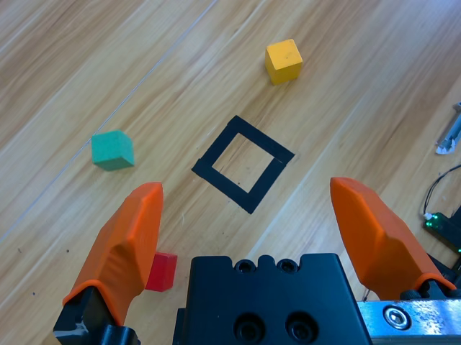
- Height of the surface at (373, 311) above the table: 29.5 centimeters
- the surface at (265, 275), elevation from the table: 29.4 centimeters
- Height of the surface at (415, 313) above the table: 29.5 centimeters
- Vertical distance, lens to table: 37.4 centimeters
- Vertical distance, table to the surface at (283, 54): 3.9 centimeters
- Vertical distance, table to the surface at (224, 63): 0.0 centimeters
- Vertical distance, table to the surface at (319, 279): 29.4 centimeters
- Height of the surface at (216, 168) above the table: 0.0 centimeters
